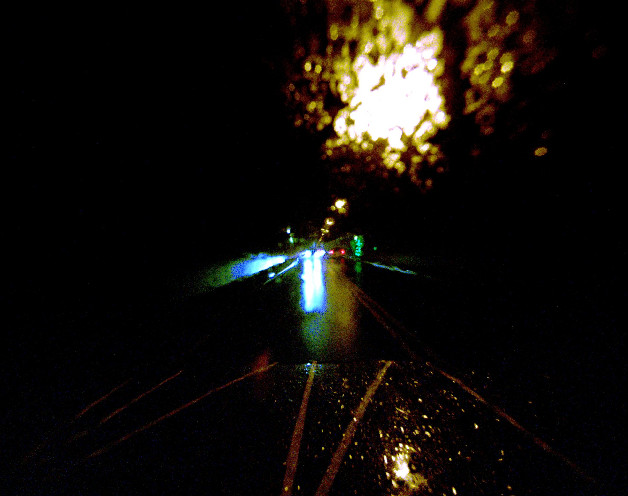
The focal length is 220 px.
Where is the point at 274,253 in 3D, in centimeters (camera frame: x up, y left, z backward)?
(-27, 376, -2058)

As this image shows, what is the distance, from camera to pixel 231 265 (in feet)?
31.8

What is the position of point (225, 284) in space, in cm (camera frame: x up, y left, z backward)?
(-135, 354, -870)

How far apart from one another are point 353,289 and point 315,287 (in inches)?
66.1

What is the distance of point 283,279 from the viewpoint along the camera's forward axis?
1257 centimetres

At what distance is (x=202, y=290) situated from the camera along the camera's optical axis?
22.9ft

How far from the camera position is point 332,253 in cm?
3251

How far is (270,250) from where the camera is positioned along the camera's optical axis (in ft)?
59.7

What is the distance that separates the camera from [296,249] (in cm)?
4264

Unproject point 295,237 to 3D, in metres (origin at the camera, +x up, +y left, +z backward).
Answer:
(2.30, 3.51, -39.67)

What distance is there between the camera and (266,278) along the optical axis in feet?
38.6

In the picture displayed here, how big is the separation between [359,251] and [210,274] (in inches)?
1125

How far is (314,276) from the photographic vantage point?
13159mm

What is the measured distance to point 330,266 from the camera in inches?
814
